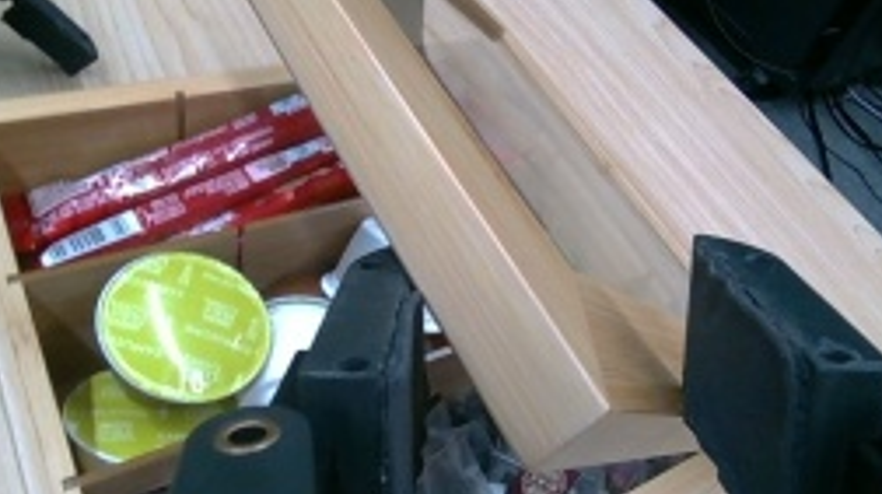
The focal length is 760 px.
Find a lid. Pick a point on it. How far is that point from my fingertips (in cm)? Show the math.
Where the fingertips would meet: pixel (552, 289), depth ≈ 11.2 cm
Lid: pixel (180, 310), depth ≈ 24.0 cm
Forward = object depth - fingertip depth = 24.0 - 11.2 = 12.8 cm
Right of the fingertips ≈ -10.7 cm
Down from the fingertips ≈ 1.4 cm
Straight-line distance = √(forward² + right² + down²) = √(12.8² + (-10.7)² + 1.4²) = 16.7 cm
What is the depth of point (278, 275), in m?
0.289
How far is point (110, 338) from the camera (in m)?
0.224
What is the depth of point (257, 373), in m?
0.244
